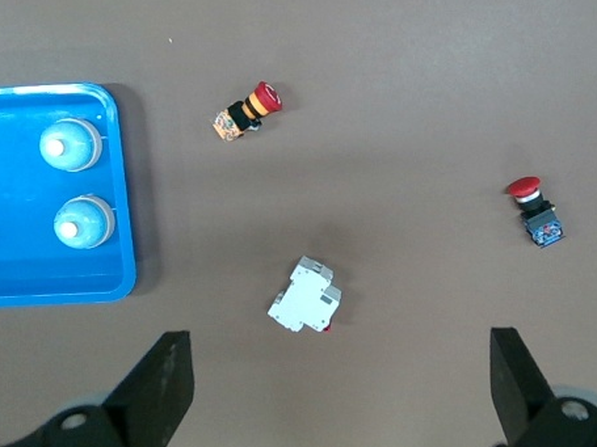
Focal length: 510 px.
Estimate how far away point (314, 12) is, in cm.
58.7
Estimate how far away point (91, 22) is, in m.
0.60
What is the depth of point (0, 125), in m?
0.61
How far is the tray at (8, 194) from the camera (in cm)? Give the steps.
Physical size: about 26.2 cm
Opposite edges: (33, 87), (44, 304)
Size in pixels = sqrt((44 - 33)^2 + (304 - 87)^2) = 217 px
Depth = focal length * physical size / size in pixels = 510 * 26.2 / 217 = 61.6 cm
